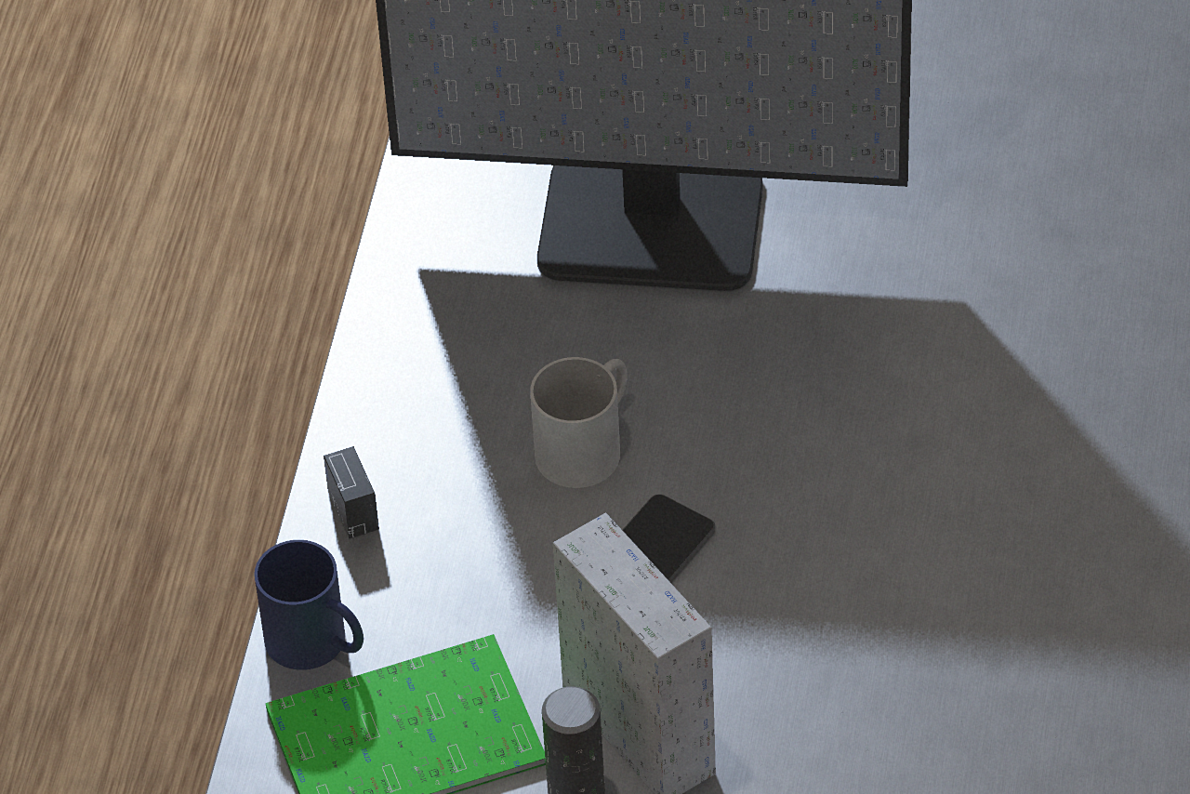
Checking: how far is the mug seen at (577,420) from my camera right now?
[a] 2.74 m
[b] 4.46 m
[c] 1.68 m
[b]
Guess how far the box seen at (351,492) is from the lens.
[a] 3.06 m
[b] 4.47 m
[b]
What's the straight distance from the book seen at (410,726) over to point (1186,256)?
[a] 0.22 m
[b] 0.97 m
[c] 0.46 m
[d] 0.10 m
[b]
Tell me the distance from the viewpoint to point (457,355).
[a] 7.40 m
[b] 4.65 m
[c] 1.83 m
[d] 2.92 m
[b]
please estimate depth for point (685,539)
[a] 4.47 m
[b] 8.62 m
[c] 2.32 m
[a]
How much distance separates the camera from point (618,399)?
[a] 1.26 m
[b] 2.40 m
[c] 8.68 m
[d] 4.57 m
[d]
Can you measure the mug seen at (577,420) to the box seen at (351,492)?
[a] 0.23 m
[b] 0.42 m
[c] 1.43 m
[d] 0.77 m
[a]
